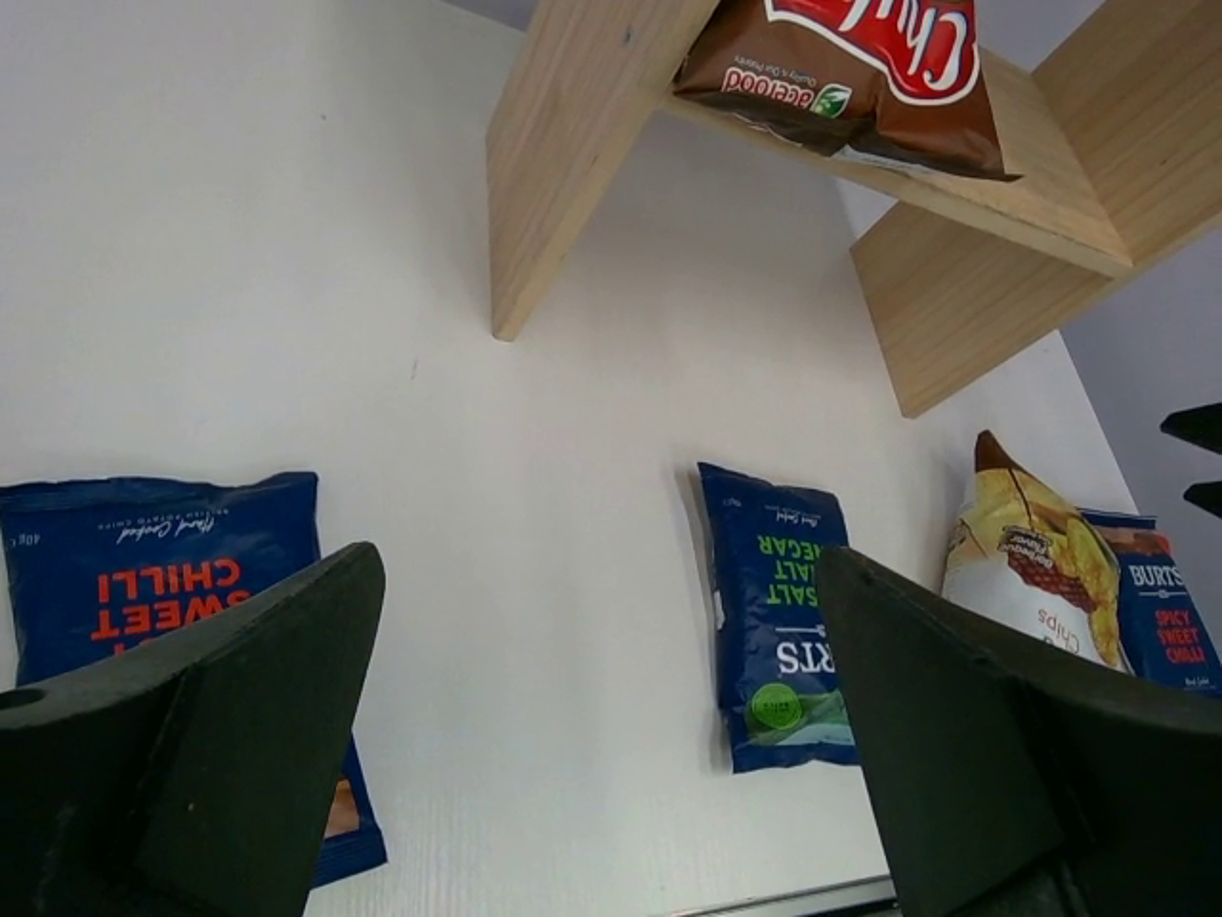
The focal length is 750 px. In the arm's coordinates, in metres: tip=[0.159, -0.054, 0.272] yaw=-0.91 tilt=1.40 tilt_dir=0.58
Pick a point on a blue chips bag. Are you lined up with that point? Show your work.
Blue chips bag: pixel (778, 688)
Where the gripper would land if lowered straight down: (368, 747)
Offset right in the picture ≈ 0.230 m
Offset up in the picture ≈ 0.049 m
Picture right, in the arm's axes = (cos(yaw), sin(yaw)) = (cos(-0.91), sin(-0.91)) = (0.614, -0.790)
Picture up, in the arm's axes = (-sin(yaw), cos(yaw)) = (0.790, 0.614)
Move = offset right × picture right + offset up × picture up = 0.230 × (0.614, -0.790) + 0.049 × (0.790, 0.614) = (0.180, -0.152) m
Target = tip + move = (0.159, -0.054) + (0.180, -0.152) = (0.339, -0.206) m
Distance to move = √(0.180² + (-0.152)²) = 0.236 m
Lined up (within 0.02 m)? 0.236 ≥ 0.02, so no
